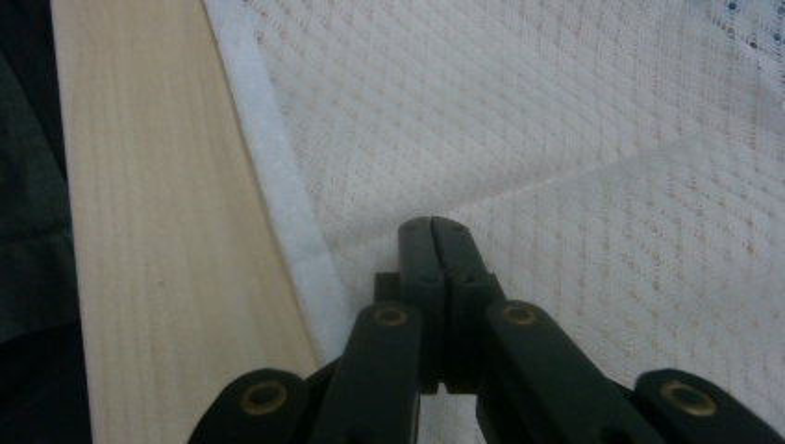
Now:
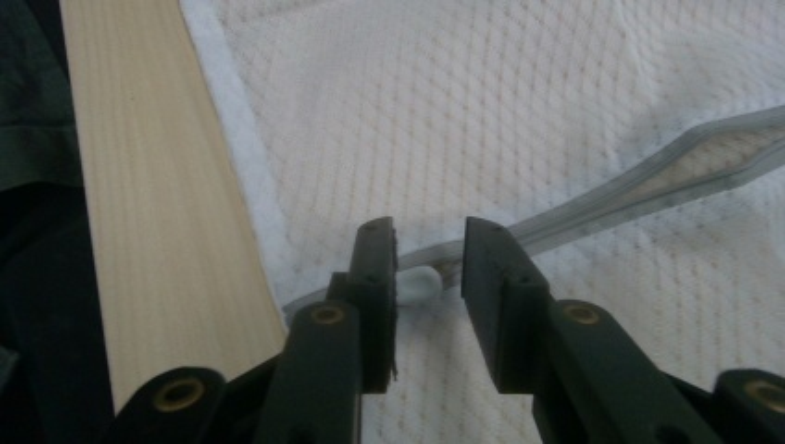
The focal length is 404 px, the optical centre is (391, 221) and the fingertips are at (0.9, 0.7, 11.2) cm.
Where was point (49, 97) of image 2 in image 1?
[35, 194]
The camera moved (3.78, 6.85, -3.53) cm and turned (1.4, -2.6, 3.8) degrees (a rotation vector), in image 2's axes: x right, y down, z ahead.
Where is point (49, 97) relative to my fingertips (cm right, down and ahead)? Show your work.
Match in image 1: (35, 194)
Lens distortion: small
With the camera's turn undone = (35, 194) rotated by (-1.4, 2.6, -3.8) degrees = (66, 227)
Disparity in y = 227 − 97 = 130 px
Pixels from centre = 227 − 221 = 6 px
Depth = (focal length × move down − pixels from centre × move ahead) / disparity = (404 × 6.85 − 6 × (-3.53)) / 130 = (2767.4 − (-21.18)) / 130 = 2788.58 / 130 = 21.5 cm
Right of the camera ≈ -18.4 cm
Down from the camera ≈ -6.7 cm
From the fingertips = (right, down, depth) − fingertips = (-18.4, -6.7, 21.5) − (0.9, 0.7, 11.2) = (-19.3, -7.4, 10.3) cm
Between the fingers? no
